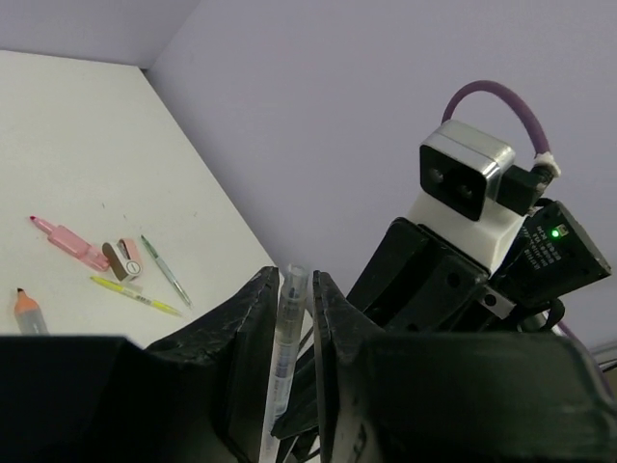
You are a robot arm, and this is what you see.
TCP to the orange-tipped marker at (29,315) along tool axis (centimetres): 11.6
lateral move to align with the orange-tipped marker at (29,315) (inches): 12.4 left
